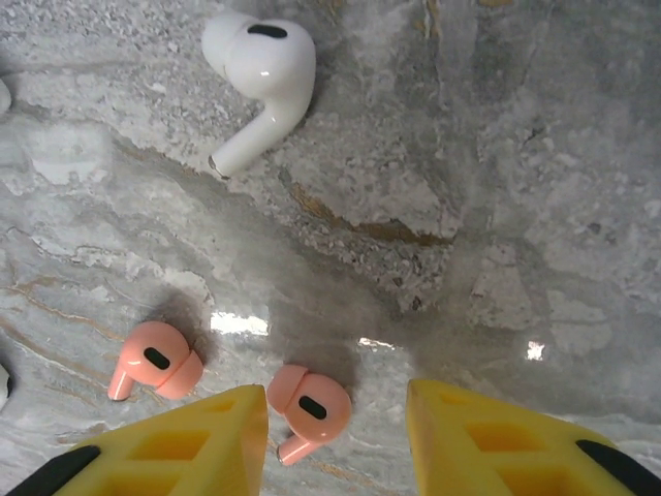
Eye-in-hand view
What is the distance between the camera and the coral earbud @ (308,404) in mm?
=> 99 mm.
How far is point (57,78) from where the picture was taken in mm?
=> 92 mm.
Which is the closer of the two, point (601,48) or point (50,372)?
=> Point (601,48).
For this image, determine the depth of point (112,379). (in mm)
=> 111 mm.
How far does point (315,327) lie from the point of view of this shot in mm?
=> 100 mm.
depth of point (240,42)
(in mm)
=> 70 mm.
Tell me how far into the scene point (392,196) sits, measured from the camera. (in mm)
=> 85 mm.
Find the real distance, not the image one, between point (315,327) and the coral earbud @ (308,404). (in mm)
=> 19 mm.
